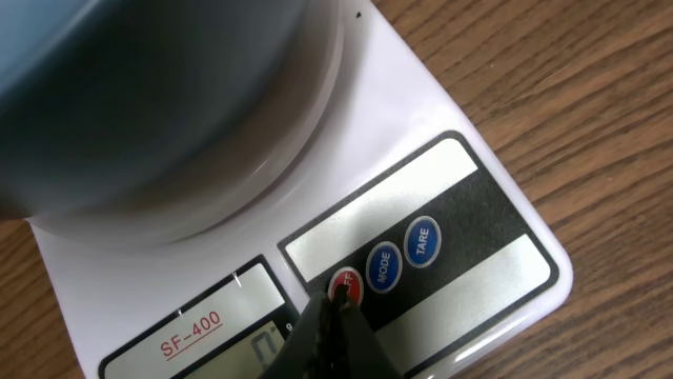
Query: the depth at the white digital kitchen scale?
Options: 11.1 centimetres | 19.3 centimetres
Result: 11.1 centimetres
